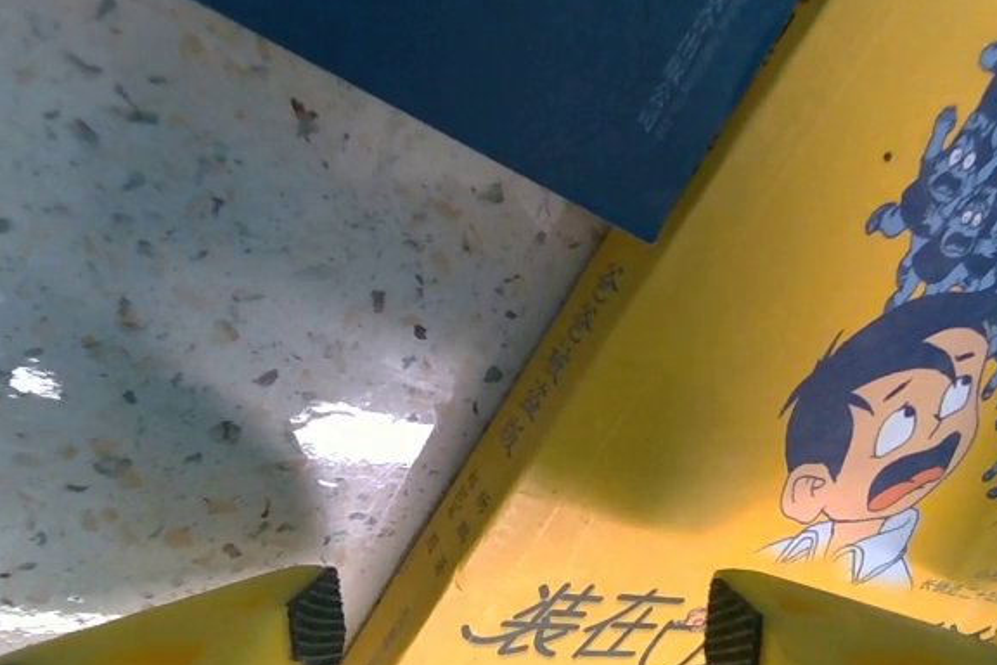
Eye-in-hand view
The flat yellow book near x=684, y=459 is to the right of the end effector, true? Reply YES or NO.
YES.
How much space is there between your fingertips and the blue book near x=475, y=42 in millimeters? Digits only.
71
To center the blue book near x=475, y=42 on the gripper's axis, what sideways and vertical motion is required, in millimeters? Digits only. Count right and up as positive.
[-5, +70]
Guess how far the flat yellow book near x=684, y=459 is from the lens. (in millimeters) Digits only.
98
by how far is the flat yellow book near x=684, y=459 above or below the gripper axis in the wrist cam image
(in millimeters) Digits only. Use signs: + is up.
+15
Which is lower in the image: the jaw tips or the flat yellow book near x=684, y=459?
The jaw tips.
